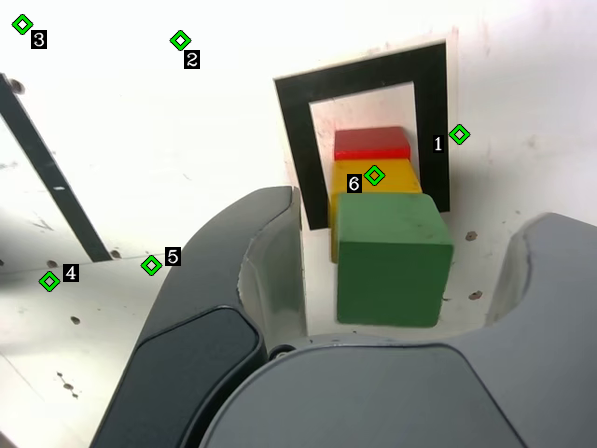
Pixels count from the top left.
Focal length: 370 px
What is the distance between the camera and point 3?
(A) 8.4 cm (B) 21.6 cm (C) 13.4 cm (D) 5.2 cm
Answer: (B) 21.6 cm
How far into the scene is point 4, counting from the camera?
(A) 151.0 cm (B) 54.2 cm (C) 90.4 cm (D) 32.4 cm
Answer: (D) 32.4 cm
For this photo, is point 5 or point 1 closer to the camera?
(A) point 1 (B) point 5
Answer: (A) point 1
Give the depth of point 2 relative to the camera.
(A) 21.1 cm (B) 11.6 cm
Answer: (A) 21.1 cm
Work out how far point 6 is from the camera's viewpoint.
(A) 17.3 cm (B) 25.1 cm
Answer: (A) 17.3 cm
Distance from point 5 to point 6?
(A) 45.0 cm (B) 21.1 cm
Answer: (B) 21.1 cm
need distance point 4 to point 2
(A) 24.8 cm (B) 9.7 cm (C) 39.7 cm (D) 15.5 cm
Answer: (A) 24.8 cm
